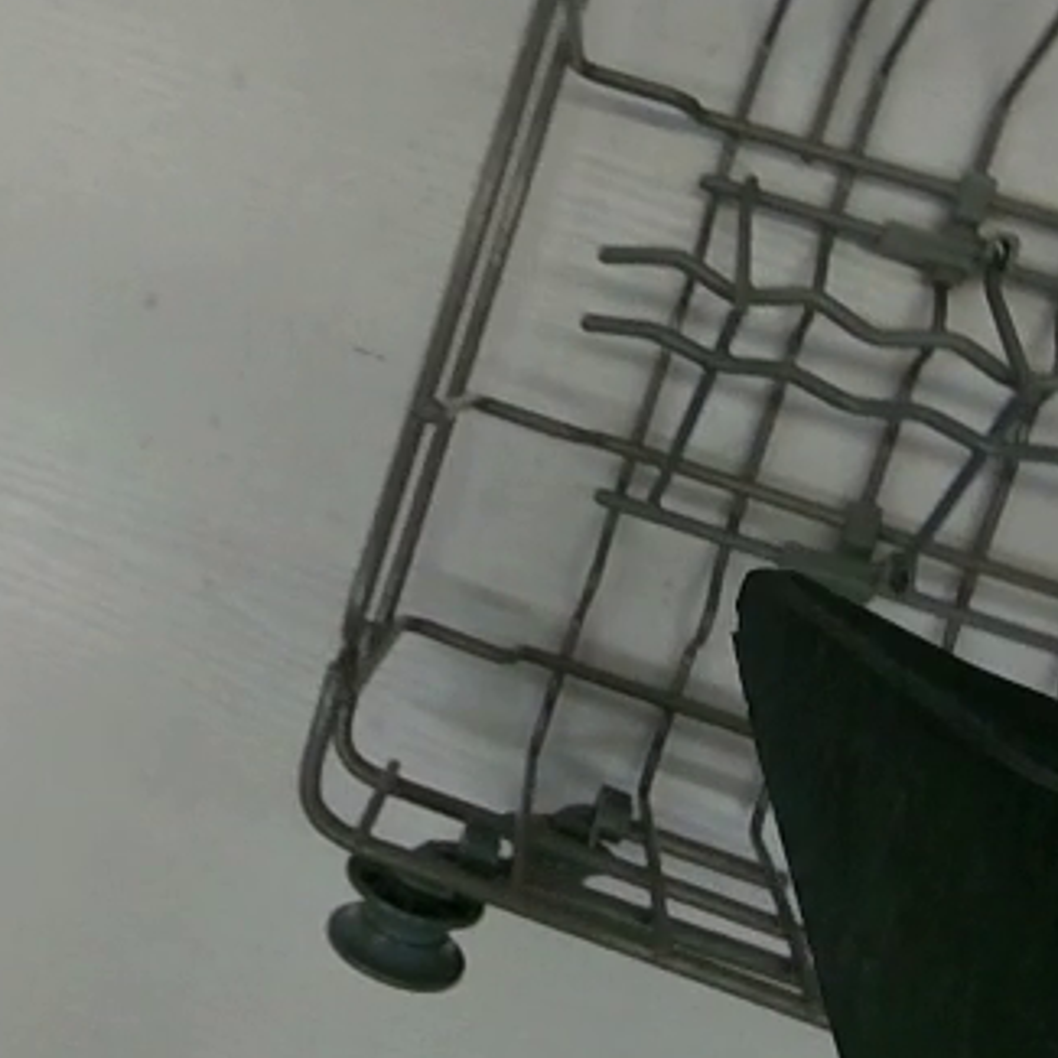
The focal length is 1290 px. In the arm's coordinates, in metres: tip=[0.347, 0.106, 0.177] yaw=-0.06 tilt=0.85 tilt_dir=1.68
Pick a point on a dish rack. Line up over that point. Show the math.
Dish rack: at (916, 252)
Going straight down, the gripper lands at: (489, 488)
Offset right in the picture ≈ 0.103 m
Offset up in the picture ≈ 0.057 m
Picture right, in the arm's axes = (cos(yaw), sin(yaw)) = (cos(-0.06), sin(-0.06)) = (0.998, -0.060)
Picture up, in the arm's axes = (-sin(yaw), cos(yaw)) = (0.060, 0.998)
Move = offset right × picture right + offset up × picture up = 0.103 × (0.998, -0.060) + 0.057 × (0.060, 0.998) = (0.106, 0.051) m
Target = tip + move = (0.347, 0.106) + (0.106, 0.051) = (0.453, 0.157) m
Length of the move = √(0.106² + 0.051²) = 0.118 m
Lined up already (within 0.02 m)? 0.118 ≥ 0.02, so no
